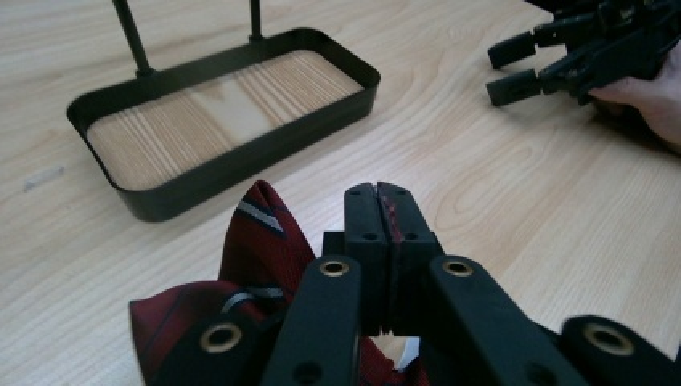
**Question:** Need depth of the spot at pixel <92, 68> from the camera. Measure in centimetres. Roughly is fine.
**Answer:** The depth is 28 cm.

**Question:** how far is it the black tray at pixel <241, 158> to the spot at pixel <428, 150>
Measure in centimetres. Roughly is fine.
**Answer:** Close to 14 cm.

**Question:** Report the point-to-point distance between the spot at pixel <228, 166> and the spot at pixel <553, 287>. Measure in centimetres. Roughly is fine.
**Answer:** Close to 21 cm.

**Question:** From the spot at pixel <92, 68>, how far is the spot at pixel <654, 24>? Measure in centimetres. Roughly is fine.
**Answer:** Approximately 42 cm.

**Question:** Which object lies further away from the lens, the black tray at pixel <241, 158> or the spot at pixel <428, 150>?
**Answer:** The spot at pixel <428, 150>, it's more distant.

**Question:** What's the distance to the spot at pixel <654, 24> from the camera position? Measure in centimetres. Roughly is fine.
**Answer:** Its depth is about 24 cm.

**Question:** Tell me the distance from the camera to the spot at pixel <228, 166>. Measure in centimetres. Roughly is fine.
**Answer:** The depth is 21 cm.

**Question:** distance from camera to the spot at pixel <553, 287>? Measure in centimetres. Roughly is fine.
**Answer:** Looks like 21 cm.

